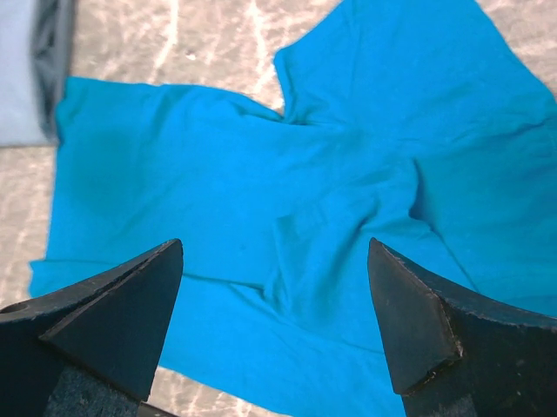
The cloth at (412, 139), left or right of the fingertips, and how much? No need to be exact.
Maybe 112 mm to the right.
How deep is the cloth at (412, 139) relative to the fingertips, in the gripper's pointing direction? No need to be exact.
Approximately 149 mm.
